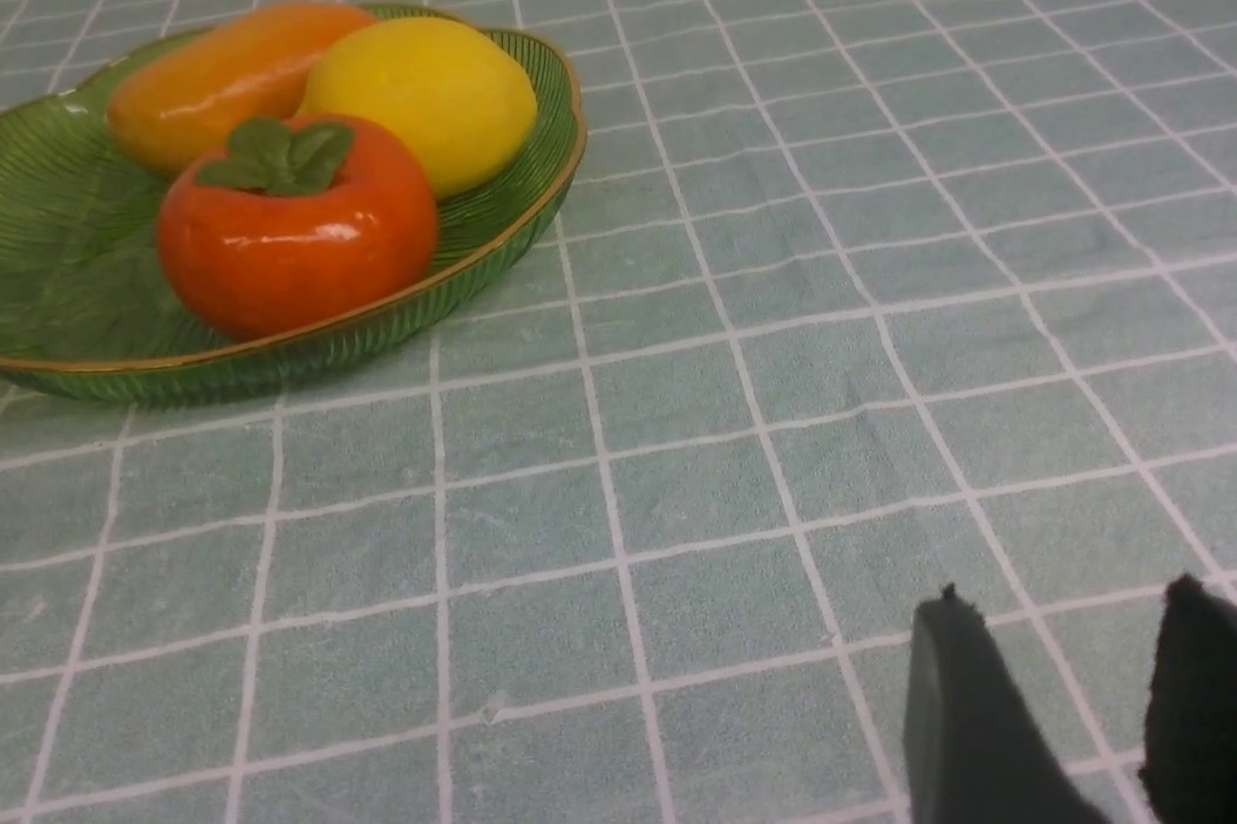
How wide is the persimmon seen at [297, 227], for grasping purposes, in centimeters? 8.4cm.
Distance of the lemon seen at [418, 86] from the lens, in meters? 0.373m.
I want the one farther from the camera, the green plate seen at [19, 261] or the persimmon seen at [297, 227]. The green plate.
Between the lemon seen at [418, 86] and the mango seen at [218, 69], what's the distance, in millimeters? 97mm.
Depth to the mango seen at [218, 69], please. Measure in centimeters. 41.4cm.
